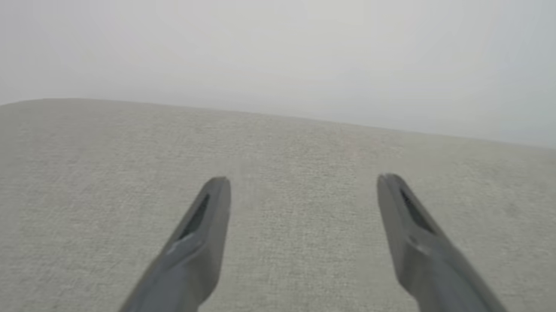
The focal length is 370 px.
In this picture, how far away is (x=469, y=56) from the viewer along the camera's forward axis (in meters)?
0.558

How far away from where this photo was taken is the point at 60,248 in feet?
0.837

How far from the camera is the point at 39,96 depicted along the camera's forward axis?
602 millimetres

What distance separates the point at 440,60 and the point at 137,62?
0.470 metres

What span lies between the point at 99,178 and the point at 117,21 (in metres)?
0.318

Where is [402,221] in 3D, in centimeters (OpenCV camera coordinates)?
(2.9, 1.5, 8.6)

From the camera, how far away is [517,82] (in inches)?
22.85

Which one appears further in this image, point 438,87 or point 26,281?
point 438,87

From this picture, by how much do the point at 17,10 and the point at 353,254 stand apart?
1.877 ft

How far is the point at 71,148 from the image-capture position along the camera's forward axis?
0.355m

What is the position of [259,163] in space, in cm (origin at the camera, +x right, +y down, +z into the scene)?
(-1.7, 0.6, 34.5)

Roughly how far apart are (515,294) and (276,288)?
15.8cm

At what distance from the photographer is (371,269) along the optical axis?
0.820 ft

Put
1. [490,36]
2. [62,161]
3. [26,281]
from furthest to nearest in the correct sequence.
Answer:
[490,36]
[62,161]
[26,281]

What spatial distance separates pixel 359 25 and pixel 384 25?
39mm

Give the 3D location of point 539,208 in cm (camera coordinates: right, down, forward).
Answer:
(23.4, 4.8, 31.7)

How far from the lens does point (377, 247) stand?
0.266 meters

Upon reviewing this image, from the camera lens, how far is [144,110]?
0.432 metres

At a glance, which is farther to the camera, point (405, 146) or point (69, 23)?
point (69, 23)

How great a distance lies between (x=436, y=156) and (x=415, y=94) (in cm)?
23.9

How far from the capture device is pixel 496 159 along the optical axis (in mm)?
391

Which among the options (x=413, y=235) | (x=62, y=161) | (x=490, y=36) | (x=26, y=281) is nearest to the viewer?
(x=413, y=235)

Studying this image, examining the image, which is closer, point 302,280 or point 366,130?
point 302,280
